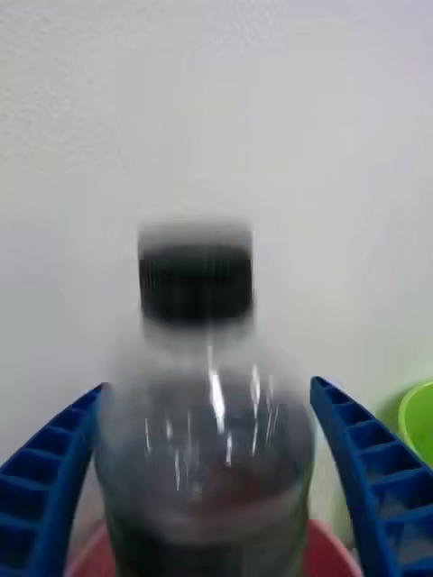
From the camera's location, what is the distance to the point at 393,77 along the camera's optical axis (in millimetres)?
188

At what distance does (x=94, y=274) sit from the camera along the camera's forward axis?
16.2 centimetres

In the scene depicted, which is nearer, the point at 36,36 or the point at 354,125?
the point at 36,36

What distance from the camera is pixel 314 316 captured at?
0.756 feet

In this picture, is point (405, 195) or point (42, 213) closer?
point (42, 213)

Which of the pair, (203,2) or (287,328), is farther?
(287,328)

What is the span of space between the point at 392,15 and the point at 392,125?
2.02 inches

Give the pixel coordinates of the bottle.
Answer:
[206,450]

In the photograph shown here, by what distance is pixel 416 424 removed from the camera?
12.27 inches

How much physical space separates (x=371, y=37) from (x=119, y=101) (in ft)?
0.431

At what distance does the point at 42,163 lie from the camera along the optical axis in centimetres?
13.8

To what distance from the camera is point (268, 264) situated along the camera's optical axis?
0.200 m

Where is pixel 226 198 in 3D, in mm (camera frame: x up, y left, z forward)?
(45, -6, 175)

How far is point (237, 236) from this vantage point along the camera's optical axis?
186mm

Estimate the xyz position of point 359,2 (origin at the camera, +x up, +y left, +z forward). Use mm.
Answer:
(137, -69, 167)

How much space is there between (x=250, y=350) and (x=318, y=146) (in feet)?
0.400

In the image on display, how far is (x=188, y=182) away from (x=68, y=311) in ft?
0.267

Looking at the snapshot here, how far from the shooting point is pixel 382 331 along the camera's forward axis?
267 mm
